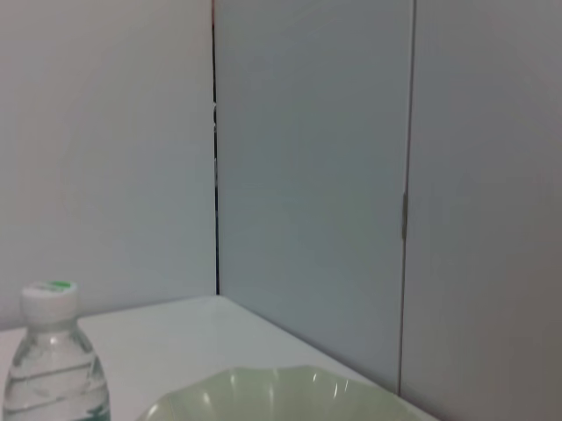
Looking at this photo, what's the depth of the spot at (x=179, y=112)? Approximately 32.5 in
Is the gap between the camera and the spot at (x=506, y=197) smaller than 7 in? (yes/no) No
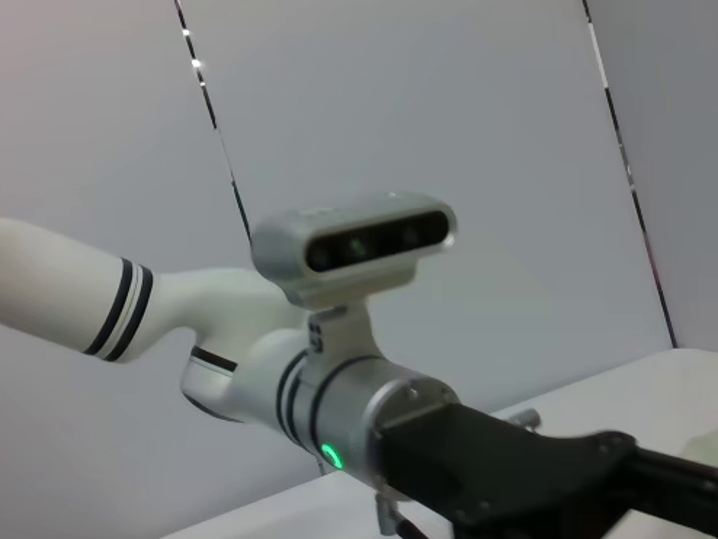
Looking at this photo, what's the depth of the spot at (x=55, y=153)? Approximately 33.1 in
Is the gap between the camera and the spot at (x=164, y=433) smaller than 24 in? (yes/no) No
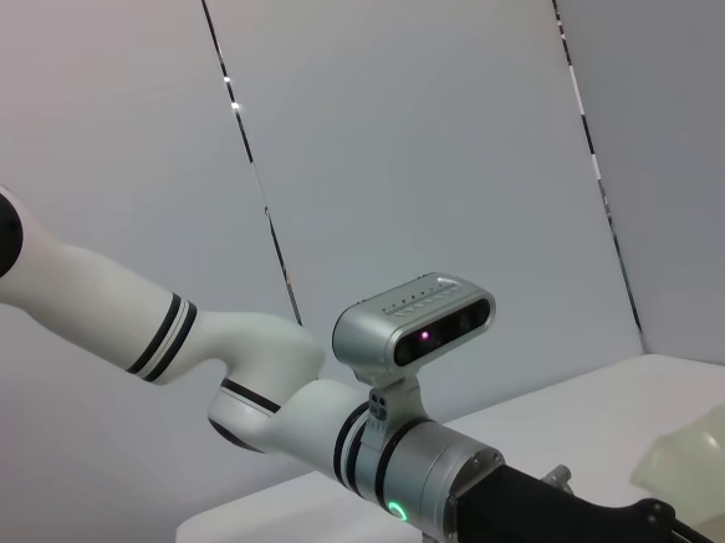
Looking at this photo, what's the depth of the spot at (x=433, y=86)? Approximately 35.7 in
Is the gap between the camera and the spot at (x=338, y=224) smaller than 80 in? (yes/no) Yes
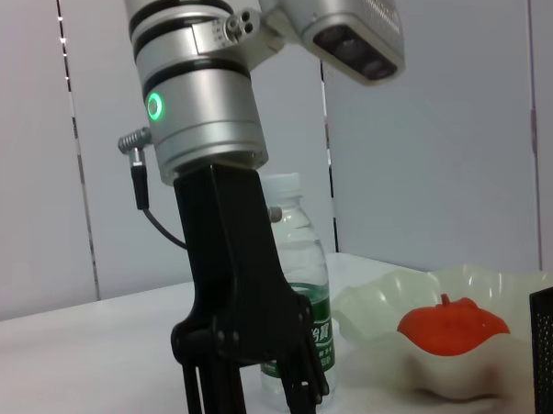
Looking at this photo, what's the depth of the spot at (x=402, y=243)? Approximately 32.8 in
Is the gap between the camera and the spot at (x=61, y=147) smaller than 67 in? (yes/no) Yes
